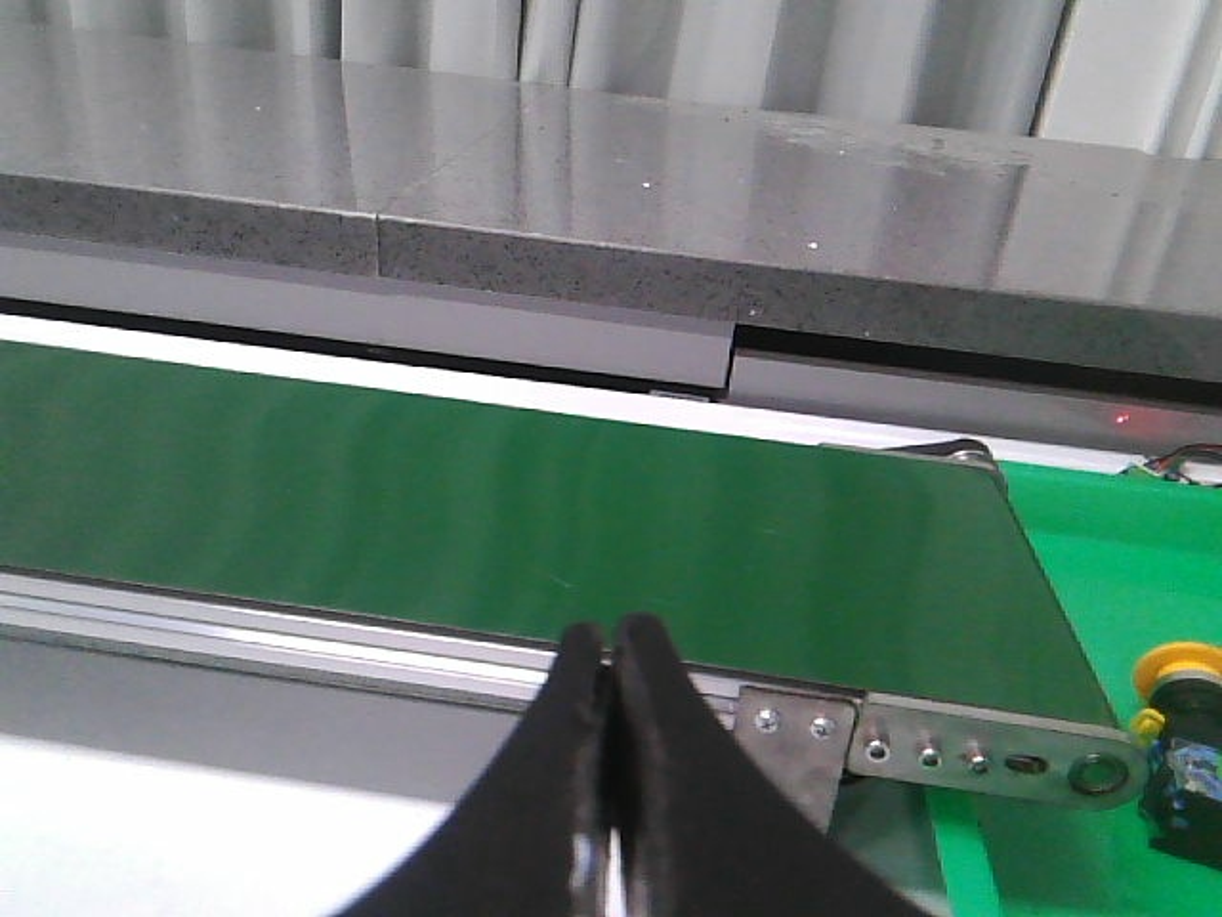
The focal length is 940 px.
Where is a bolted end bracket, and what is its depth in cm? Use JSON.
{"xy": [955, 751], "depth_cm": 27.0}
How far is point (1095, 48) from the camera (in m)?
1.017
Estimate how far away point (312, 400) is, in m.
0.404
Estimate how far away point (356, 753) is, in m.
0.328
